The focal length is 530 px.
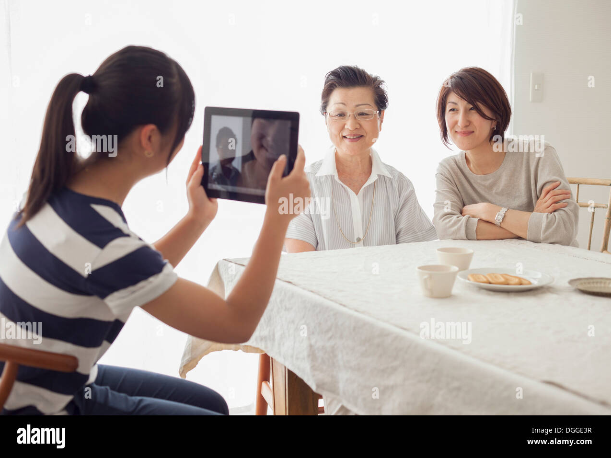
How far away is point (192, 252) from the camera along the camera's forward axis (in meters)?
2.16

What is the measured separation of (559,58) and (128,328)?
2.53m

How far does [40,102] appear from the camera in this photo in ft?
6.14

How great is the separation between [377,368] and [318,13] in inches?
73.6

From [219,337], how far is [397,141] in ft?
6.38

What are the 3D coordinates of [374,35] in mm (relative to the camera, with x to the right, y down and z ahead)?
(315, -885, 2436)

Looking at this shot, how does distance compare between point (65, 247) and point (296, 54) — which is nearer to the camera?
point (65, 247)

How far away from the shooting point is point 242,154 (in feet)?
3.18

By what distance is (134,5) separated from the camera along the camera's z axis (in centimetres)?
198

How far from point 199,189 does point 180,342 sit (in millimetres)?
1276

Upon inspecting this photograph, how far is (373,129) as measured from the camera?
1.85 meters

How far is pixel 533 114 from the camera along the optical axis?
283 cm

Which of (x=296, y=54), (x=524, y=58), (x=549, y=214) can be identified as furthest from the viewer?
(x=524, y=58)

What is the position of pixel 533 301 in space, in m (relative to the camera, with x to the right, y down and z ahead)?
(0.38, 0.12, 0.90)

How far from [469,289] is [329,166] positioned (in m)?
0.95

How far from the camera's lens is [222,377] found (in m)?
2.22

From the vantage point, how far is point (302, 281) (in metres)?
1.08

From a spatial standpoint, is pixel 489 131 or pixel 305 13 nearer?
pixel 489 131

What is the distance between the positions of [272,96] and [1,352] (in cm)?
173

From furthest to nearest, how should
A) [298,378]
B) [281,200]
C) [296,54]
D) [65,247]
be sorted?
[296,54], [298,378], [281,200], [65,247]

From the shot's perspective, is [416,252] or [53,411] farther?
[416,252]

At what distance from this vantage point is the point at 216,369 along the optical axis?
7.24 ft

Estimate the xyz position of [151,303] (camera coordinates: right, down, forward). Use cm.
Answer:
(-22, 10, 75)
